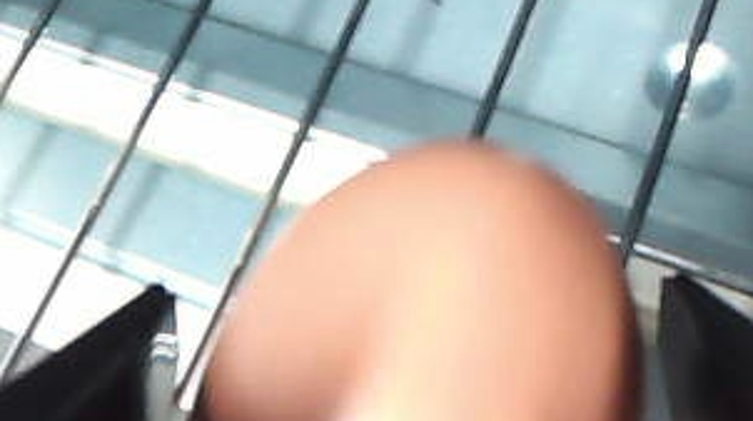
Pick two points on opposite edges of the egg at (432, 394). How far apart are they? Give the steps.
Real size ≈ 4.0 cm
Edges: (200, 394), (637, 394)
Size in pixels = 637 - 200 = 437 px
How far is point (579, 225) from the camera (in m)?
0.112
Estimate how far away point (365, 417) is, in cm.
9.5
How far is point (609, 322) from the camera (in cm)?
10.6
